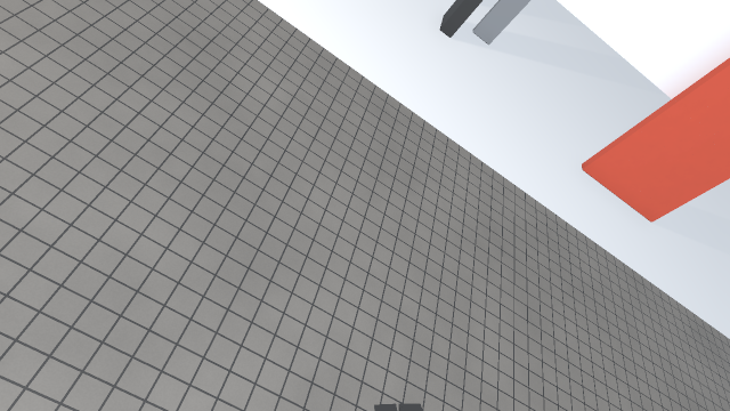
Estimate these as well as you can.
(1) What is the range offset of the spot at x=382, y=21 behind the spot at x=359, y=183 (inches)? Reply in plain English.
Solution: Relative to the spot at x=359, y=183, the spot at x=382, y=21 is further back by 75.9 in.
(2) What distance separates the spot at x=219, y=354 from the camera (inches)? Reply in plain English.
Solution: The z-distance from the camera to the spot at x=219, y=354 is 8.9 in.
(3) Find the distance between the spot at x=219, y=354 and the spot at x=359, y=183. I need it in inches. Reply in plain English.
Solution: The spot at x=219, y=354 and the spot at x=359, y=183 sit about 6.1 in from each other.
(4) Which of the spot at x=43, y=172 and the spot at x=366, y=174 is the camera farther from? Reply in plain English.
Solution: Of the spot at x=43, y=172 and the spot at x=366, y=174, the more remote from the camera is the spot at x=366, y=174.
